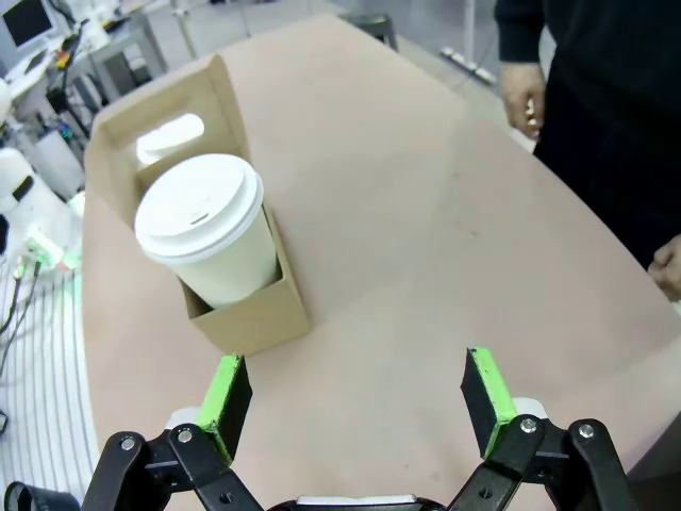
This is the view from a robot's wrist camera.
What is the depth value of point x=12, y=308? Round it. 58 centimetres
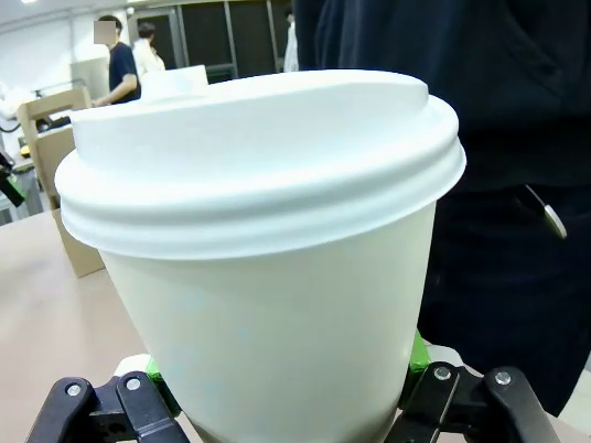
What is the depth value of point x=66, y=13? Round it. 469 centimetres
